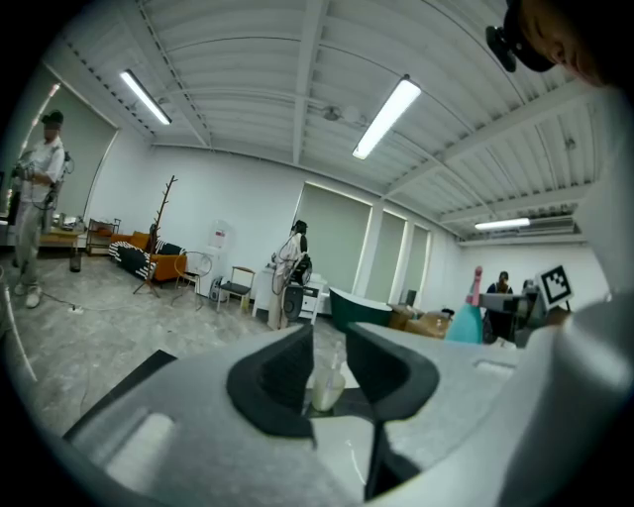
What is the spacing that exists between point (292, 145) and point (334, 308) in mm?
2828

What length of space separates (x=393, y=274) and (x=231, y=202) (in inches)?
144.44

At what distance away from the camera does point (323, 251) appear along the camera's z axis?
2.879 m

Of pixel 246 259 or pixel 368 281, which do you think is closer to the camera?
pixel 246 259

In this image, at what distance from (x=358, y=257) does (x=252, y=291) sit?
2.129 metres

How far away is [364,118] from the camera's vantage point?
1.217 m

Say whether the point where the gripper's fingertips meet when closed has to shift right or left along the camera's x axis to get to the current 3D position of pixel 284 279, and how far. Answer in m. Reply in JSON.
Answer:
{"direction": "left", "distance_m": 0.481}

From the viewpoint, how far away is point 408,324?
2.112 m

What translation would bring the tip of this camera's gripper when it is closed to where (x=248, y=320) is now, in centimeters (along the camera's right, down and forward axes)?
(-104.7, 94.0, 173.4)

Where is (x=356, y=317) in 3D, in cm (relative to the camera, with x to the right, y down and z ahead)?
(52.0, 106.3, 218.1)

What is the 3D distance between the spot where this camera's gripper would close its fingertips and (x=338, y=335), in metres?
2.408

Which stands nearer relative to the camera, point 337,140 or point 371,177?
point 337,140

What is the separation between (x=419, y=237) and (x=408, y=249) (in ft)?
1.896

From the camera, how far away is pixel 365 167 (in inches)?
95.00

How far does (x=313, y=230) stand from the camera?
2836mm

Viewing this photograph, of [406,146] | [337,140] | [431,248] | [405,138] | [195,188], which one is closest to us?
[405,138]

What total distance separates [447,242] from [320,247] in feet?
11.596

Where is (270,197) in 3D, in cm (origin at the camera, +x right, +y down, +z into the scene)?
(-96.0, -96.3, 261.1)

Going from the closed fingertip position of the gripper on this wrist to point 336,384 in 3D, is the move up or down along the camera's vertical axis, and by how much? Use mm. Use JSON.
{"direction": "down", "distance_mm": 288}

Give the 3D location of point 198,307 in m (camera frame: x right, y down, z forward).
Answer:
(-1.737, 0.817, 1.662)

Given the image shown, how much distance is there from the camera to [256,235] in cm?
253.7

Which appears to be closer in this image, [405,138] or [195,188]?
[405,138]

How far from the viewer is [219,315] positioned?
66.84 inches

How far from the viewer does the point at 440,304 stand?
3349mm

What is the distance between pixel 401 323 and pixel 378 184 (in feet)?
8.682

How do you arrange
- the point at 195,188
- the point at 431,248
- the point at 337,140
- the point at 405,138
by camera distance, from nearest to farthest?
the point at 405,138 < the point at 337,140 < the point at 195,188 < the point at 431,248

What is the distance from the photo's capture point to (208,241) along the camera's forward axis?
2.167 m
